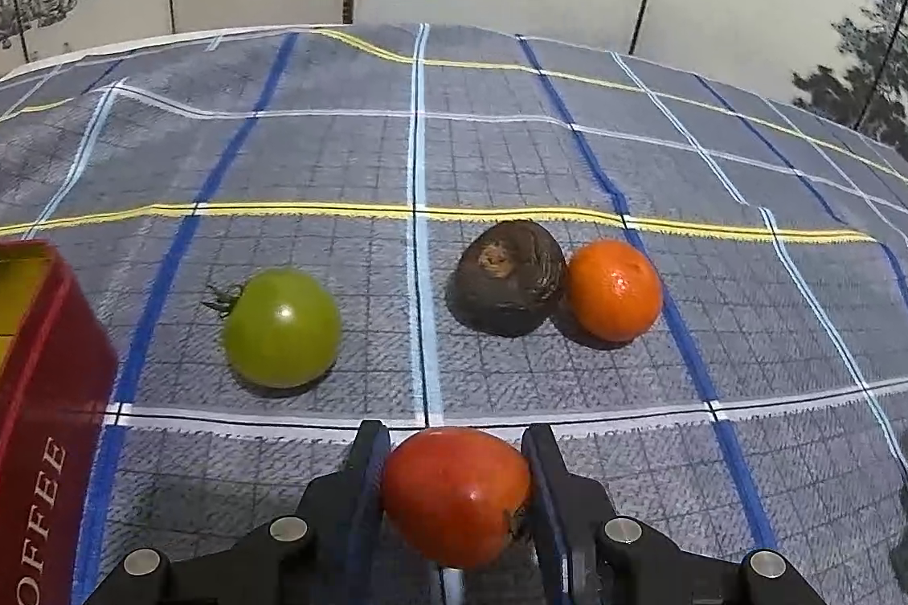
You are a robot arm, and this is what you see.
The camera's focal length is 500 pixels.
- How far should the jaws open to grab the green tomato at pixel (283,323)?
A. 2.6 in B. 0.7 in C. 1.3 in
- C
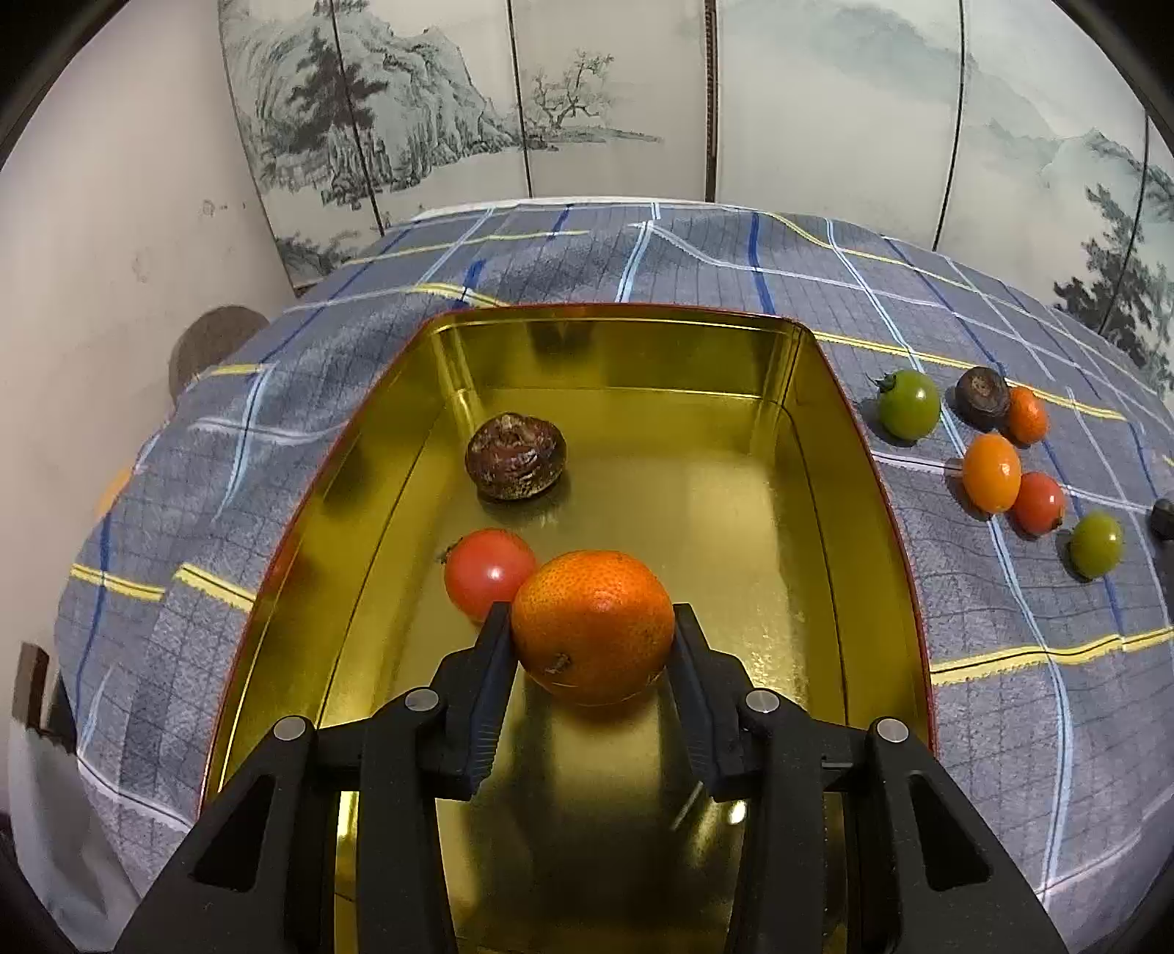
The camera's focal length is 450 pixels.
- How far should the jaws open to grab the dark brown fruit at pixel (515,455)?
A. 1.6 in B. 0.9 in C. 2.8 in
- A
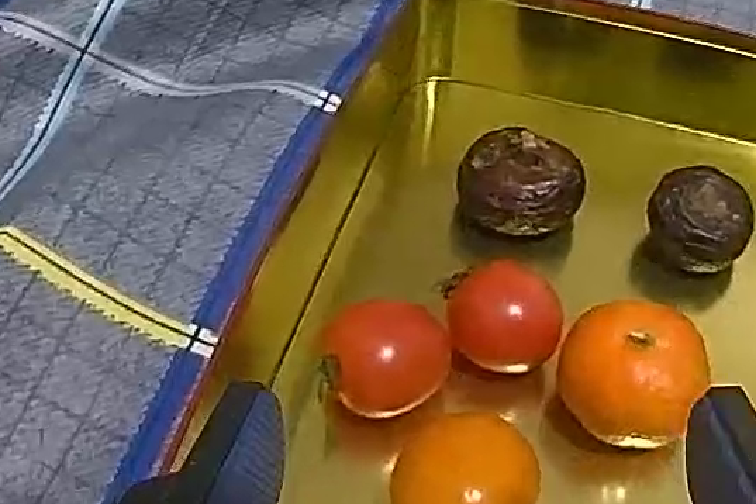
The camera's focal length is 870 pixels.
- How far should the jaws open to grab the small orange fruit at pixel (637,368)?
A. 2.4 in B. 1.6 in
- B
